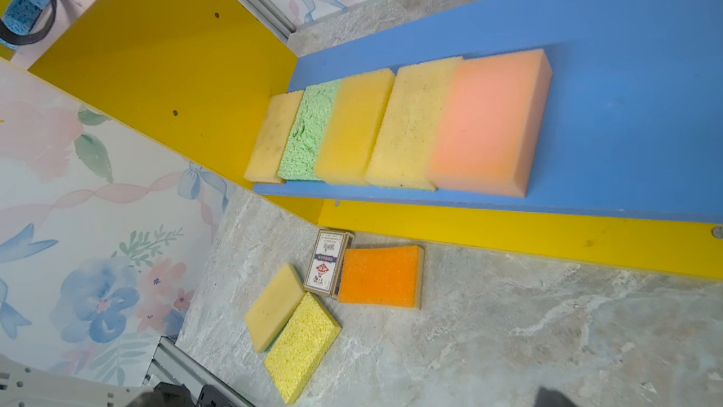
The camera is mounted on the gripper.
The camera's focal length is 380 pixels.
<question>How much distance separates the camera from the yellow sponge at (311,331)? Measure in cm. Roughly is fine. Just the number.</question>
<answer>52</answer>
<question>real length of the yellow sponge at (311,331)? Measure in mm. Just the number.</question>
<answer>121</answer>
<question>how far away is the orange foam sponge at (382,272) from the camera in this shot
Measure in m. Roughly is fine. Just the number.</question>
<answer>0.48</answer>
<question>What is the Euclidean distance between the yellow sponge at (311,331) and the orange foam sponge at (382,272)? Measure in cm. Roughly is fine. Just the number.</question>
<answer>13</answer>
